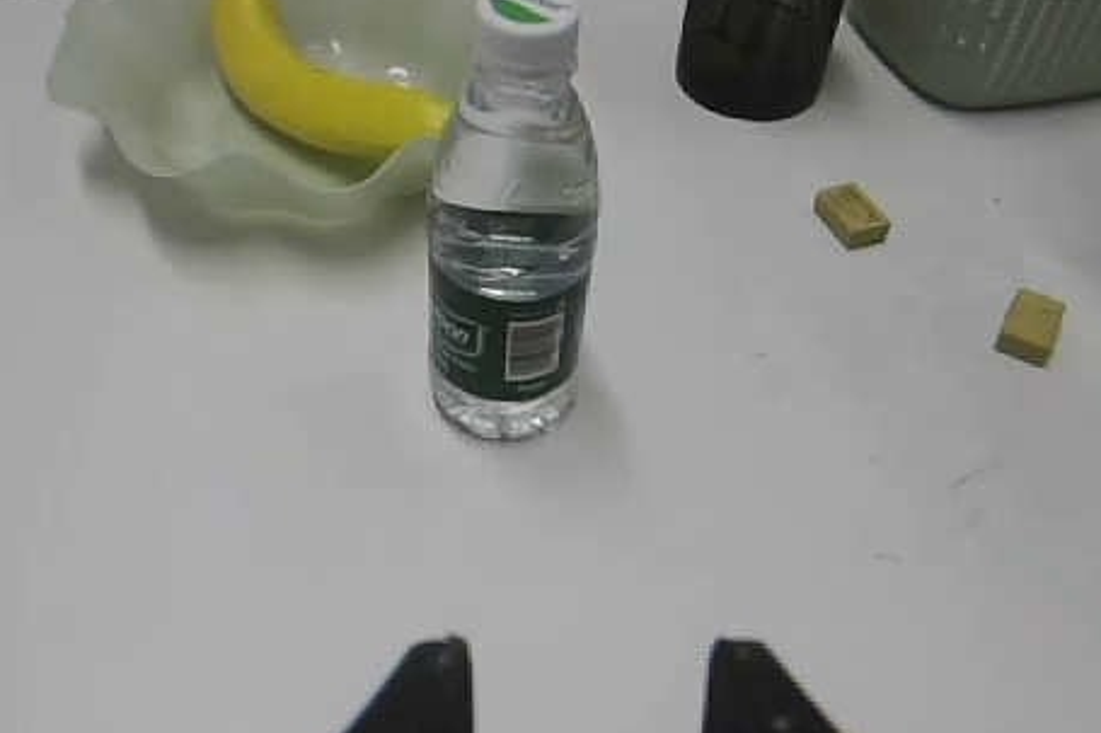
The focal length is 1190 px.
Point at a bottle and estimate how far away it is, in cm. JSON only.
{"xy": [514, 185], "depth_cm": 37.5}
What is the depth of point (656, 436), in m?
0.47
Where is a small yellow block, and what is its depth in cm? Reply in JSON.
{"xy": [845, 209], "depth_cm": 55.4}
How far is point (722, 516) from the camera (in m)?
0.44
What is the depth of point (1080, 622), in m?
0.42
